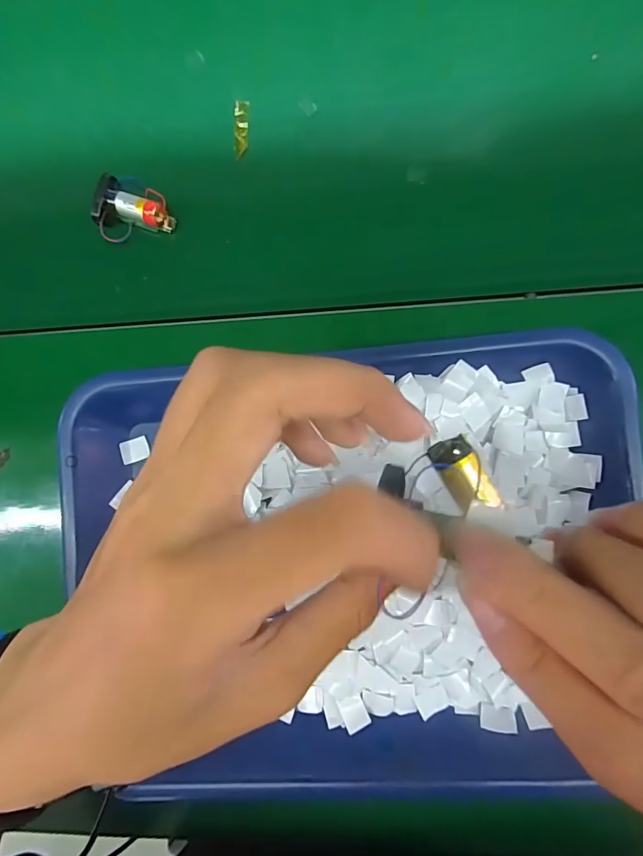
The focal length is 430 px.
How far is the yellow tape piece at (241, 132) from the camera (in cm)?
29.9
